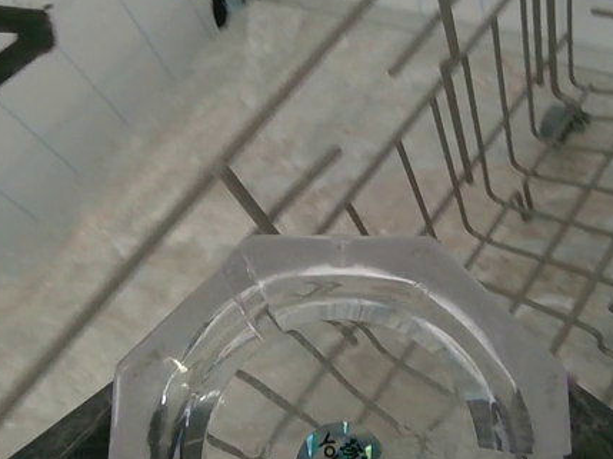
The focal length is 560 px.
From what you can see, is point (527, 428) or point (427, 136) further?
point (427, 136)

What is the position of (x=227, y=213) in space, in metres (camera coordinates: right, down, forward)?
(-0.070, -0.014, 0.503)

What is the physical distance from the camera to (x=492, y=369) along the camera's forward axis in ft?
0.284

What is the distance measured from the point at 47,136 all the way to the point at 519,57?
50.5 cm

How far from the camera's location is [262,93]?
0.580 m

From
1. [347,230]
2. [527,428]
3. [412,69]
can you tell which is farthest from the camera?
[412,69]

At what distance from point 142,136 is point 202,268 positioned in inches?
8.26

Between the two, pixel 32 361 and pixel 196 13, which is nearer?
pixel 32 361

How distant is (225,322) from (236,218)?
0.404m

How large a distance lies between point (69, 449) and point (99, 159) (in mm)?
589

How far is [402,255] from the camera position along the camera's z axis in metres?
0.098

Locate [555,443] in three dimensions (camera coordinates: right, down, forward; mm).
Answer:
(35, 30, 77)

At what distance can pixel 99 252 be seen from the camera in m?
0.536

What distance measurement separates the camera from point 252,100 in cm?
57.8

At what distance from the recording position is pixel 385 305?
0.101 metres

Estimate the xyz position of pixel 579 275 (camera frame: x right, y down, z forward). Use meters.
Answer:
(0.179, 0.030, 0.359)

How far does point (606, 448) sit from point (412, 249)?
1.66 inches

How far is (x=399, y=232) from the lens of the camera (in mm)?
428

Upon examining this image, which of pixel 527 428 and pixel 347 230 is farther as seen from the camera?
pixel 347 230

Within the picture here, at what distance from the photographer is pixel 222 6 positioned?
2.400 ft

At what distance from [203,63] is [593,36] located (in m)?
0.413

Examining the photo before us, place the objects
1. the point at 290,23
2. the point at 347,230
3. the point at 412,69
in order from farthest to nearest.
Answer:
the point at 290,23 → the point at 412,69 → the point at 347,230

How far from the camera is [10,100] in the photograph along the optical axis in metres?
0.589
